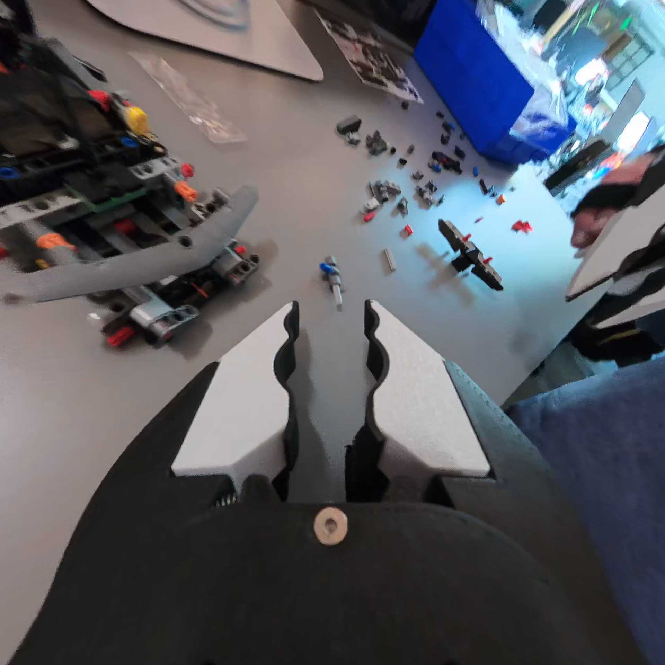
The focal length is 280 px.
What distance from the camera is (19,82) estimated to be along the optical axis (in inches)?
4.37

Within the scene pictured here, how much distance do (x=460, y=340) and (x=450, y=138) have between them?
40.2 cm

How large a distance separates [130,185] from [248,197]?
5.2 cm

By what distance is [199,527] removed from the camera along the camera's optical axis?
0.05 metres

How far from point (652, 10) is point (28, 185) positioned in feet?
24.25

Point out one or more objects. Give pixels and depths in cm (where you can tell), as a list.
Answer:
- blue pin (325, 267): 19.8 cm
- blue bin (475, 82): 47.4 cm
- clear plastic bag (191, 100)
- light mat (230, 39): 26.8 cm
- black winged sub-assembly (469, 259): 28.0 cm
- grey worktop (187, 369): 13.6 cm

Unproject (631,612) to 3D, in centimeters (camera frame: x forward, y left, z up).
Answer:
(14.8, -15.9, -14.9)

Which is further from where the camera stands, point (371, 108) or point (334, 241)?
point (371, 108)

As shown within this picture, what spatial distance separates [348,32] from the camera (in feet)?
1.45

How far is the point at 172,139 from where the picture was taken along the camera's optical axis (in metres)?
0.19

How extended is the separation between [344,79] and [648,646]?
0.55 meters

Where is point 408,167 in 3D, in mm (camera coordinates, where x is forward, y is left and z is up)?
(345, -94, 204)

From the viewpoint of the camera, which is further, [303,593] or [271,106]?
[271,106]

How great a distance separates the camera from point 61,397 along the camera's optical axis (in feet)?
0.36

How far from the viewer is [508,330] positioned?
0.973ft

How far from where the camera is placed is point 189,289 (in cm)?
14.6

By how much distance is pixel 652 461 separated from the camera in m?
0.18

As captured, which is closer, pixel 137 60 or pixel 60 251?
pixel 60 251
